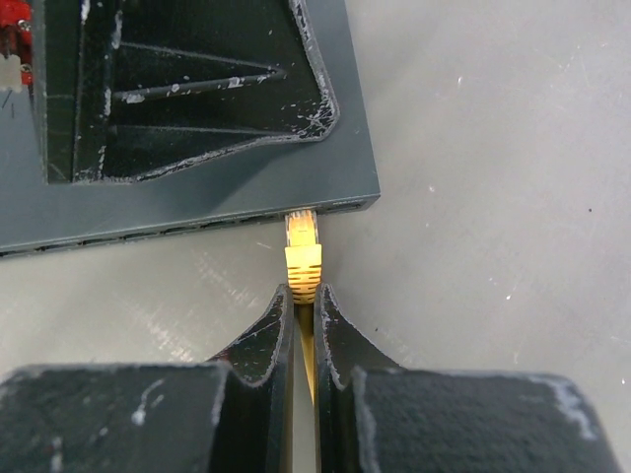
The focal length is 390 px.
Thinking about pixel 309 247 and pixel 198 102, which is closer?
pixel 198 102

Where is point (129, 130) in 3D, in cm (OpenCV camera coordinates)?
(-4.3, -2.5, 8.9)

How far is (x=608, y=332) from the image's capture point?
16.0 centimetres

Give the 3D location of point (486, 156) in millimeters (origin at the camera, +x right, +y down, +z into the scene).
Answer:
(75, -37, 169)

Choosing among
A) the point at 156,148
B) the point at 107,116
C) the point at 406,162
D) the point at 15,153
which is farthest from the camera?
the point at 406,162

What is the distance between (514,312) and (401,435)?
149 millimetres

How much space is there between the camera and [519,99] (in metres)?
0.175

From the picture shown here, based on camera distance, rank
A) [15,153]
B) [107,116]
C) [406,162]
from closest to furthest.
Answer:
[107,116] < [15,153] < [406,162]

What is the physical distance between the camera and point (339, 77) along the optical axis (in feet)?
0.474

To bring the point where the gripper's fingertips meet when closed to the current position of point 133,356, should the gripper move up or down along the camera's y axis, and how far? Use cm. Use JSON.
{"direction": "down", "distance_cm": 2.4}

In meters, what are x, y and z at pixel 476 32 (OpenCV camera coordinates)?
(0.075, -0.097, 0.178)

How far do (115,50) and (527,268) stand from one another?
0.164m

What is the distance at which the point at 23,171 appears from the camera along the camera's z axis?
0.129 meters

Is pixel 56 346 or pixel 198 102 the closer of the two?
pixel 198 102

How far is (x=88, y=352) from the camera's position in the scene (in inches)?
5.75

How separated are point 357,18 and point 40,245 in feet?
0.524

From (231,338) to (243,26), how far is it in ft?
0.359

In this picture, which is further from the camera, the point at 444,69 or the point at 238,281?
the point at 444,69

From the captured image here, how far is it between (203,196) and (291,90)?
5.0cm

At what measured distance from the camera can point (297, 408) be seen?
2.63 inches

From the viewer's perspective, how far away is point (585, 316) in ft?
0.526

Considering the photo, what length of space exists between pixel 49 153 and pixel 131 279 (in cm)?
8.9

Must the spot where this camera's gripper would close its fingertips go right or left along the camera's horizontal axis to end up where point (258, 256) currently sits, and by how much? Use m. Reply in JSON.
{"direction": "left", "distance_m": 0.019}

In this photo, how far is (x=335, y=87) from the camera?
0.471 feet

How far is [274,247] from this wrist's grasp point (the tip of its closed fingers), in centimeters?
2.3

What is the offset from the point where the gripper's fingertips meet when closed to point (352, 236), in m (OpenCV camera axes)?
(0.019, -0.021, 0.010)

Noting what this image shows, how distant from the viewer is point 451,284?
15.9 cm
